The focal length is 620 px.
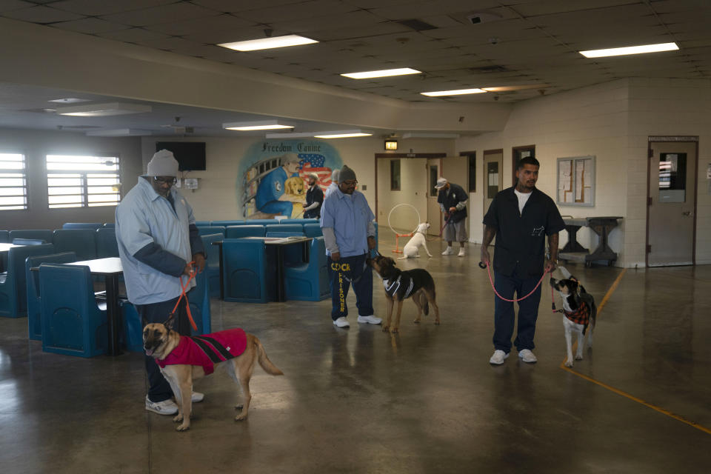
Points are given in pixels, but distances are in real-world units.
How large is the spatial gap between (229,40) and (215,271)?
9.83 ft

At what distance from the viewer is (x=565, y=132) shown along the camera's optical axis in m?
12.3

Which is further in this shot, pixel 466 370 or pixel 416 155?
pixel 416 155

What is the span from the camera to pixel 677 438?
371cm

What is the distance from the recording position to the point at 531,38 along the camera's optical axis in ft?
25.3

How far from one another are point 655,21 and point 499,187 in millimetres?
7846

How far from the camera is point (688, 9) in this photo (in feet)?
21.3

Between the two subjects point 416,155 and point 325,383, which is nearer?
point 325,383

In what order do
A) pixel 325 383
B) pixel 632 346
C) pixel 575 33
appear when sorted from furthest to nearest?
pixel 575 33 > pixel 632 346 > pixel 325 383

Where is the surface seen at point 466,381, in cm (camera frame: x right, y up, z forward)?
(86, -112, 483)

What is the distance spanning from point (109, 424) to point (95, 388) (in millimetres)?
799

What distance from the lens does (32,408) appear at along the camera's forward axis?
4.35m

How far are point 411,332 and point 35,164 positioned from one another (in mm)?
12016

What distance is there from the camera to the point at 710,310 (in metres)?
7.25

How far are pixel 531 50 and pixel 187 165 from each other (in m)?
10.9

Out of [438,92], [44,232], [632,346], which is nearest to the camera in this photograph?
[632,346]

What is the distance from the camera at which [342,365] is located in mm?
5301

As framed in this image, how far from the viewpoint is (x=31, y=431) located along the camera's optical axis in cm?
393

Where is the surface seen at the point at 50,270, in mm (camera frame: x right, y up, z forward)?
(-2760, -305, 5652)

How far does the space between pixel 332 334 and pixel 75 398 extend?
2572 mm

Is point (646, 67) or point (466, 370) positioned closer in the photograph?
point (466, 370)

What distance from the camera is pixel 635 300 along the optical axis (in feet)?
26.3

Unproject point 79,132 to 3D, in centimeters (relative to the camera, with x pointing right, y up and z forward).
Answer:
(-680, 258, 1539)
